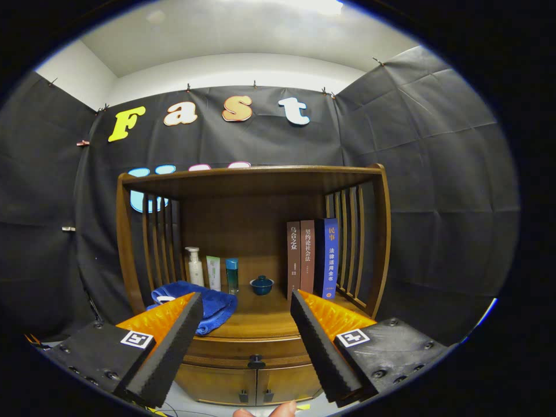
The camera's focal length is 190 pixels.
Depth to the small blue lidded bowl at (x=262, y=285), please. 53.0 cm
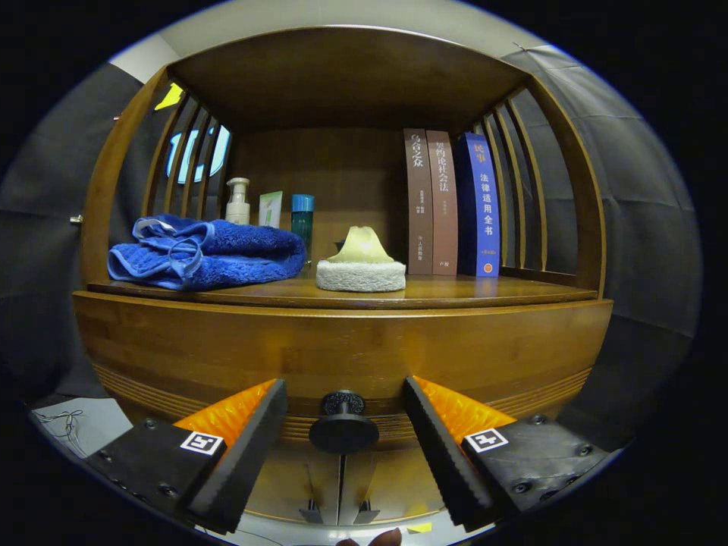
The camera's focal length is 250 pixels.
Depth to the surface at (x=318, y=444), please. 9.6 cm
